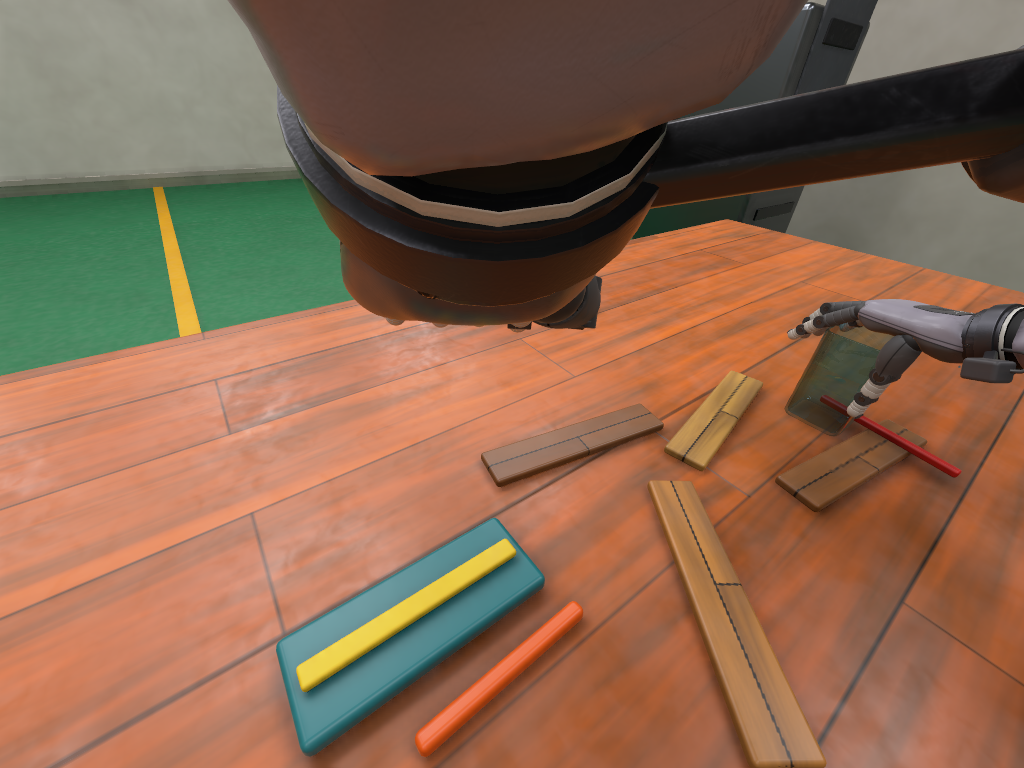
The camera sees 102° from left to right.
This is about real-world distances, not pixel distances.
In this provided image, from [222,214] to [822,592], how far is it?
5.598 meters

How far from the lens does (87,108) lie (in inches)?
183.58

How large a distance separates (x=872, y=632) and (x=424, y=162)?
0.489m

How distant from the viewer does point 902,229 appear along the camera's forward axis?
11.452ft

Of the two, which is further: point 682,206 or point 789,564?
point 682,206

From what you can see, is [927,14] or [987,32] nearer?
[987,32]

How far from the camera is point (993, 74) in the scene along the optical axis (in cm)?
5.4

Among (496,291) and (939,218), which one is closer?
(496,291)

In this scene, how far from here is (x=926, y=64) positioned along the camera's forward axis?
310.2 centimetres

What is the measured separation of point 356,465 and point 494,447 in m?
0.160

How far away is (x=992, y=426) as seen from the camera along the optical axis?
1.895ft

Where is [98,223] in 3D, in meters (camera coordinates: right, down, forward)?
(-3.956, -1.536, 3.975)

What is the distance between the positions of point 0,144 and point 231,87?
2400 millimetres

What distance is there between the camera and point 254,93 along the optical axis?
542.2 centimetres

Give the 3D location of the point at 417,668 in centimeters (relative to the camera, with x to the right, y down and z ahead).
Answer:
(-6.8, 20.3, 29.7)

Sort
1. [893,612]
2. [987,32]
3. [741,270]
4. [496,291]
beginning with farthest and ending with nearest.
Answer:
[987,32], [741,270], [893,612], [496,291]

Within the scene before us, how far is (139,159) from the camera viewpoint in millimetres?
5096

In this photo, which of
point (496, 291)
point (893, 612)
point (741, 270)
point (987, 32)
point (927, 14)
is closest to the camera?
point (496, 291)

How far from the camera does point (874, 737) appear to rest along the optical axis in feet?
0.944

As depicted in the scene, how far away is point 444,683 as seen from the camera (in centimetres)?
30.4

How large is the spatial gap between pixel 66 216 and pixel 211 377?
219.27 inches

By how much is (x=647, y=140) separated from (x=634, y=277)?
3.267ft

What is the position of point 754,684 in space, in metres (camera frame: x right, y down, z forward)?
(0.176, 0.218, 0.302)
